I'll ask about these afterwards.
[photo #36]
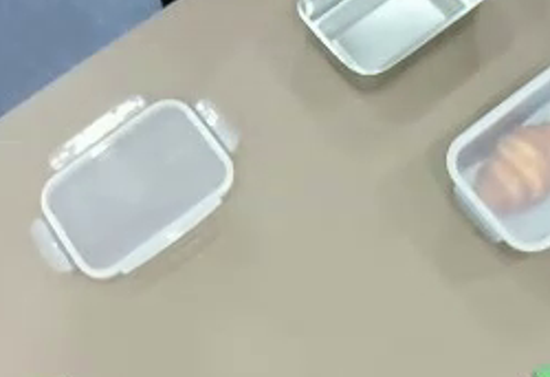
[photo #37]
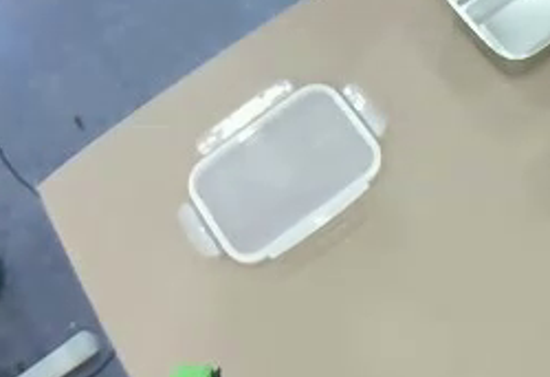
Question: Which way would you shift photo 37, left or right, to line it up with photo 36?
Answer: left

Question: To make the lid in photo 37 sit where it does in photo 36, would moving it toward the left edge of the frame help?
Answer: yes

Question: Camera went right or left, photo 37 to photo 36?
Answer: right

